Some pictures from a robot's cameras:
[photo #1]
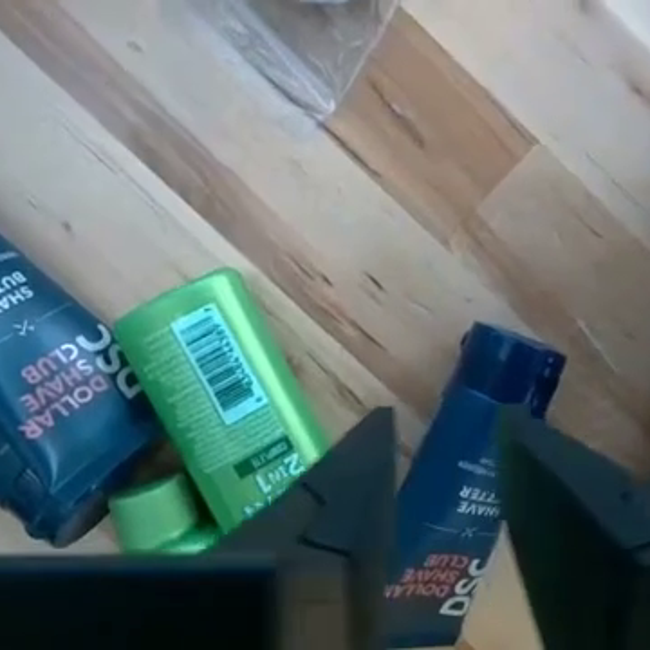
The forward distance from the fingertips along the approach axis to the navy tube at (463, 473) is 4.0 centimetres.
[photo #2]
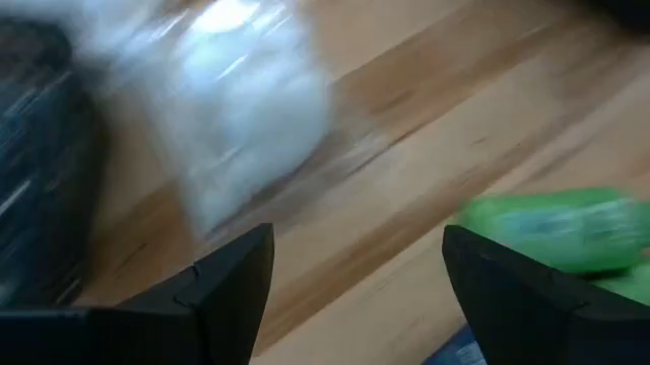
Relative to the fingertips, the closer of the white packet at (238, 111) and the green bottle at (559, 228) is the white packet.
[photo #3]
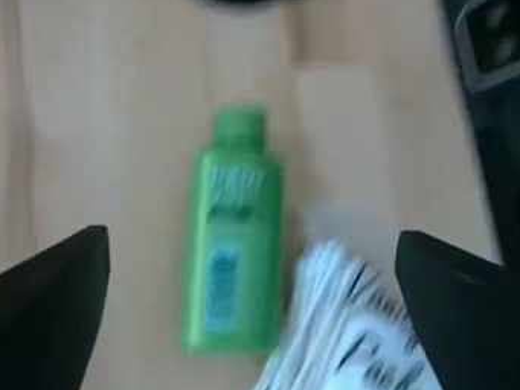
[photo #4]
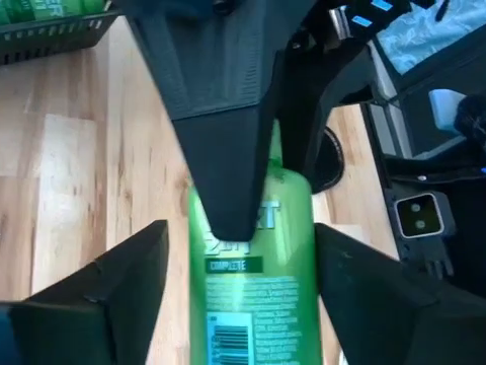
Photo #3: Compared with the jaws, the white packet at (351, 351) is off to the right.
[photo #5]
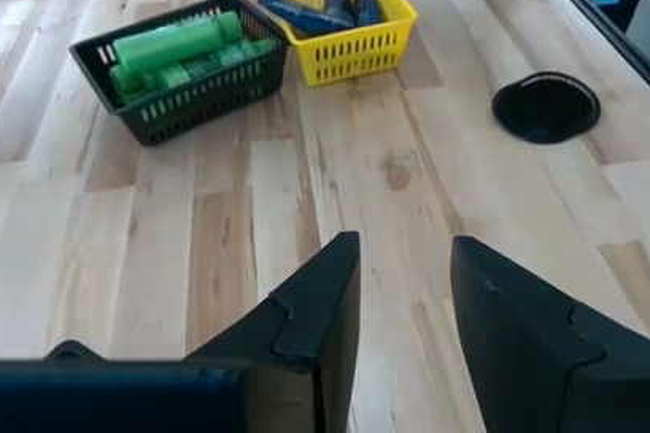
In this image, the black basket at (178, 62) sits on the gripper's left.
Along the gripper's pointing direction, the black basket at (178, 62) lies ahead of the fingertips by 31.6 centimetres.
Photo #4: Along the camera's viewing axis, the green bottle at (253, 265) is 9.0 centimetres out.
